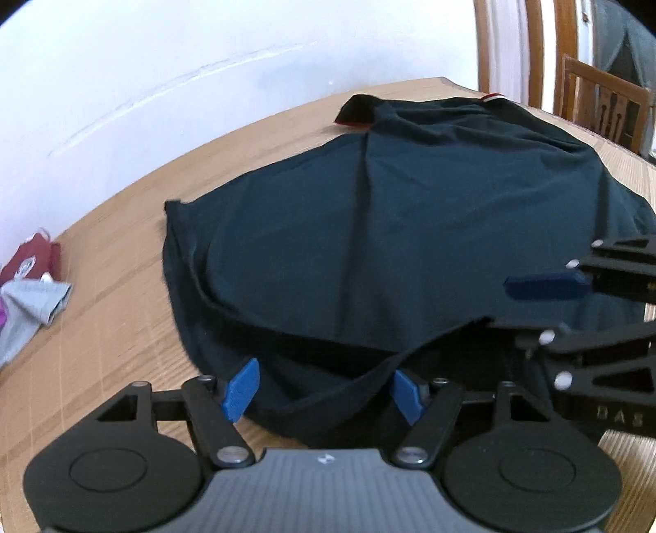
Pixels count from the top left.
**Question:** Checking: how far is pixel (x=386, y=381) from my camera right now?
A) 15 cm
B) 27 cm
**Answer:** A) 15 cm

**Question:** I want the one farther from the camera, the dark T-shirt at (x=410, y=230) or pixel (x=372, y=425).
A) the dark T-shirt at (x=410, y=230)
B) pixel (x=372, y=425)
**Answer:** A) the dark T-shirt at (x=410, y=230)

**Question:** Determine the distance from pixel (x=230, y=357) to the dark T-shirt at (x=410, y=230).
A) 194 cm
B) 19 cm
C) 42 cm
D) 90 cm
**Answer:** B) 19 cm

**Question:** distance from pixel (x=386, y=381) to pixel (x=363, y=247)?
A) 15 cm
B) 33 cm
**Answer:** A) 15 cm

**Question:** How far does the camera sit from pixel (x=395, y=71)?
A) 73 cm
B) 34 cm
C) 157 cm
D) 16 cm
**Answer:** A) 73 cm

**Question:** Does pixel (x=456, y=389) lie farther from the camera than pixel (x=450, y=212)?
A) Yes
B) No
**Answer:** B) No

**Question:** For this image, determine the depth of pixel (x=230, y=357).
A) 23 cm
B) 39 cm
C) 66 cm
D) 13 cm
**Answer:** A) 23 cm

